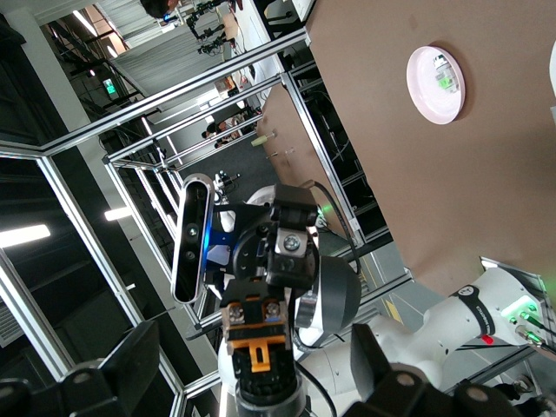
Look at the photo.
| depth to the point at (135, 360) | 12.6 centimetres |
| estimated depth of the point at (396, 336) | 80.5 centimetres |
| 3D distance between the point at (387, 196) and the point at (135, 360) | 135.6 centimetres |
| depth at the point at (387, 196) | 138.3 centimetres |
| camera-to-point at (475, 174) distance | 80.1 centimetres |
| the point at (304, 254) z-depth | 29.1 centimetres |
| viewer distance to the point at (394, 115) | 102.1 centimetres |
